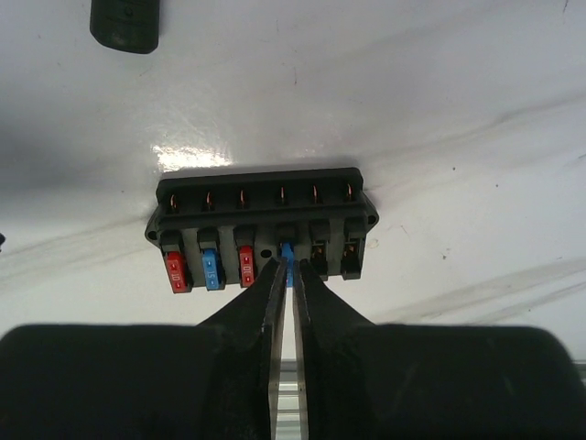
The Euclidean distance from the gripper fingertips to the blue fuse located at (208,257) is 3.1 centimeters.
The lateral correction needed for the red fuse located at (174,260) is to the left.
